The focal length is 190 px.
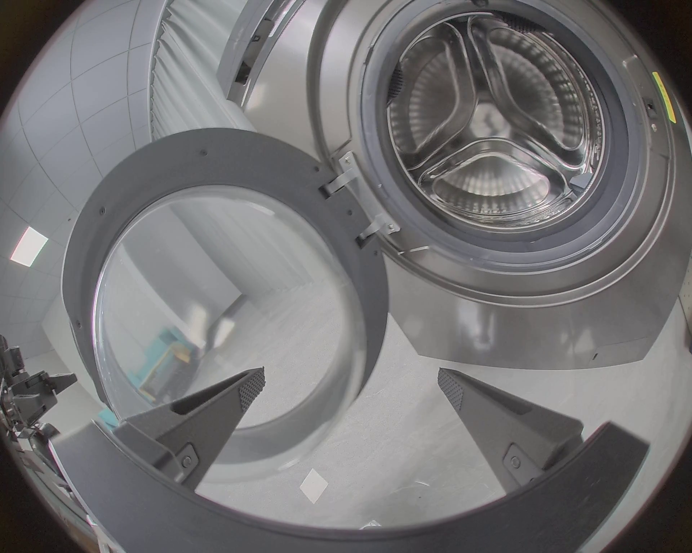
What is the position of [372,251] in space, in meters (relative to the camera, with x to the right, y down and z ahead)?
(0.036, -0.035, 0.260)

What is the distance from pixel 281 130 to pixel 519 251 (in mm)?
377

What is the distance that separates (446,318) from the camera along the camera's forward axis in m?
0.32

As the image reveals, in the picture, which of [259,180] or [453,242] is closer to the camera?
[259,180]

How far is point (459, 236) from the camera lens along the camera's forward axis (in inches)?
9.18

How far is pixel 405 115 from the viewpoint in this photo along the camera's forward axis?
34.7cm

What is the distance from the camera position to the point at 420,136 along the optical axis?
37.0cm

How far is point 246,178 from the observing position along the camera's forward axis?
0.17 m

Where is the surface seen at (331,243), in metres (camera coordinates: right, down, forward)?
(-0.018, -0.040, 0.226)

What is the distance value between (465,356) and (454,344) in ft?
0.18

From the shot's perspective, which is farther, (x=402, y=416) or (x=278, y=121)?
(x=402, y=416)

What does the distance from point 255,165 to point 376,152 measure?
138 mm

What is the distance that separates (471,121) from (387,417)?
0.75 meters

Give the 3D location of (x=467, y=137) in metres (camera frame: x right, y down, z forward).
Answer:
(0.270, -0.311, 0.314)

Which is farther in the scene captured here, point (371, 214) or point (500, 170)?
point (500, 170)

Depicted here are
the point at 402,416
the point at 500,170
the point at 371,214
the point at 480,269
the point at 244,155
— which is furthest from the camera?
the point at 402,416

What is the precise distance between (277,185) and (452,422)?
54.9 centimetres

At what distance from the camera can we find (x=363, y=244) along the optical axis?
9.92 inches

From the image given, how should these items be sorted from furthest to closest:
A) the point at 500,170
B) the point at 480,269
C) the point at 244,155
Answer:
the point at 500,170
the point at 480,269
the point at 244,155

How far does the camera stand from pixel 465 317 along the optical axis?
29.2 cm

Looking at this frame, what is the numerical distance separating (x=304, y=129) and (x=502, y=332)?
17.98 inches

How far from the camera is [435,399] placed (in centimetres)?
39.1

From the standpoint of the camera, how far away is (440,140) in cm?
35.0
